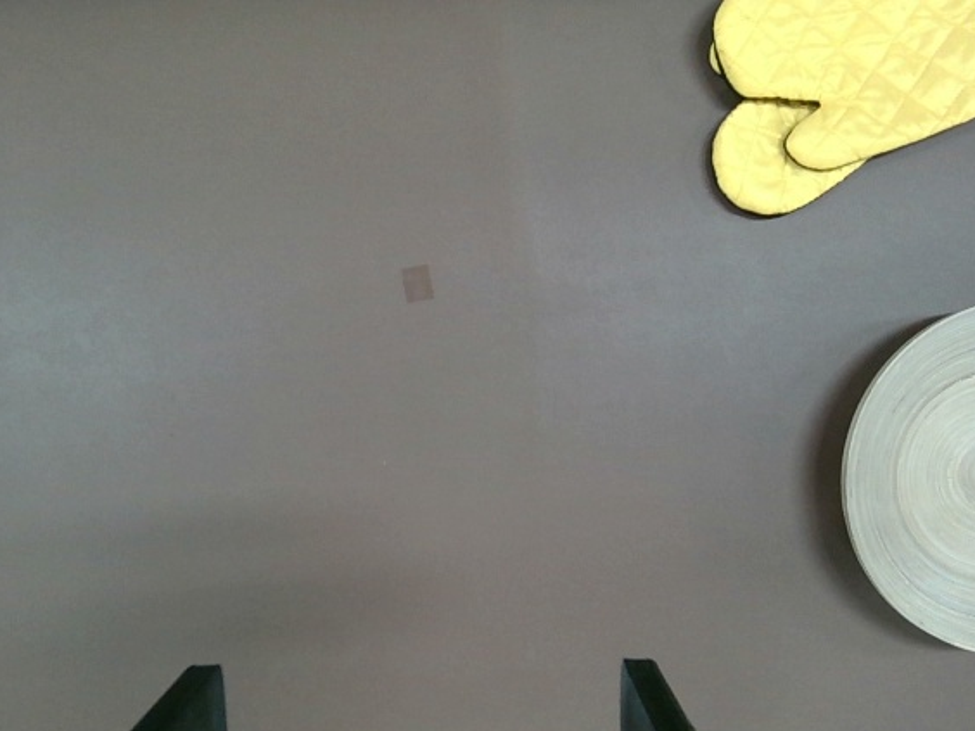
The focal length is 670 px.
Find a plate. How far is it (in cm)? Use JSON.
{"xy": [930, 457], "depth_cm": 56.7}
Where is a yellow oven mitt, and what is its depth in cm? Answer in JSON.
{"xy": [891, 73], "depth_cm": 54.5}
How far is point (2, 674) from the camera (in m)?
0.59
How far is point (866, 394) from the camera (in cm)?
54.5
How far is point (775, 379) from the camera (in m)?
0.58
